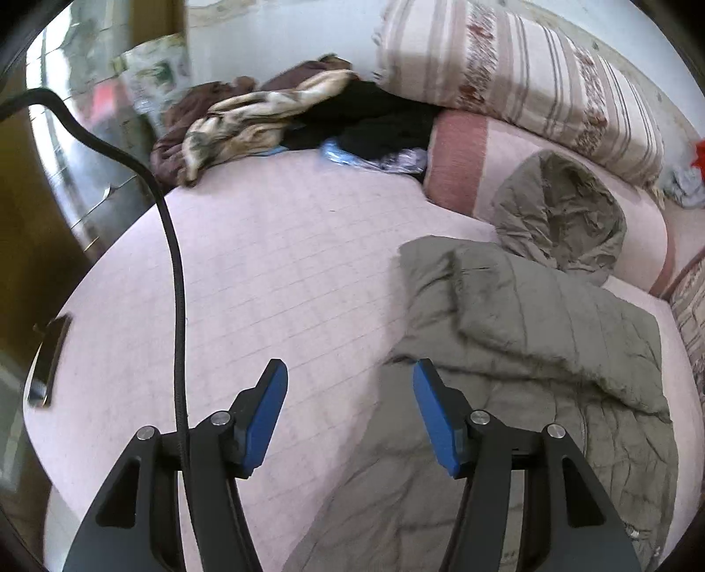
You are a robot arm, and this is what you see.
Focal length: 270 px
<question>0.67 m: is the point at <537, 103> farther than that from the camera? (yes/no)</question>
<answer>no</answer>
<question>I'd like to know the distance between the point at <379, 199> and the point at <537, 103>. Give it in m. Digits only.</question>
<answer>0.405</answer>
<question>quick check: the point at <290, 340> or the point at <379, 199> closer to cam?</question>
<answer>point at <290, 340></answer>
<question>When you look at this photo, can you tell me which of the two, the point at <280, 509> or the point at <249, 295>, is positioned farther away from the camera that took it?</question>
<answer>point at <249, 295></answer>
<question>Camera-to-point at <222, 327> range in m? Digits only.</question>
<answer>0.279</answer>
